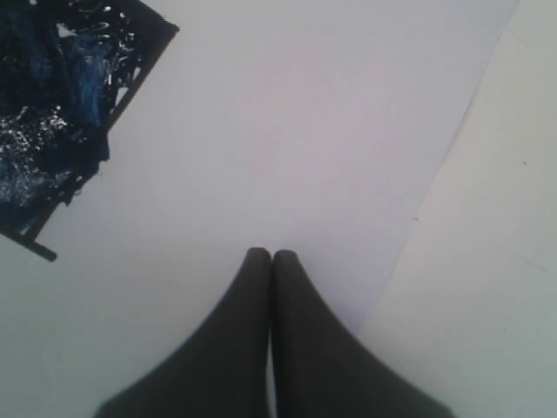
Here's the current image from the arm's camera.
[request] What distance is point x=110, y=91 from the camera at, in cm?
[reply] Point x=110, y=91 lies at roughly 14.0 cm from the camera.
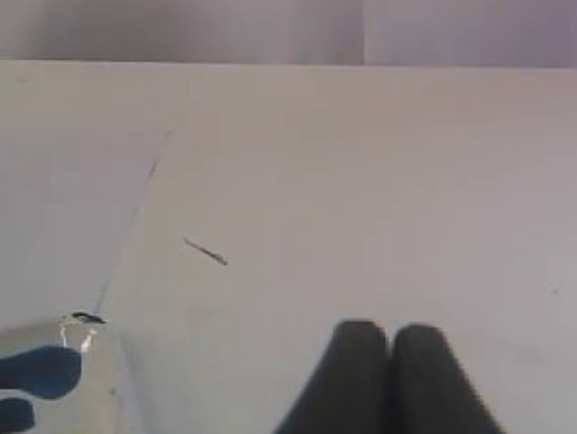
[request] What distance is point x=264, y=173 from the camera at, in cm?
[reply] Point x=264, y=173 lies at roughly 59.9 cm from the camera.
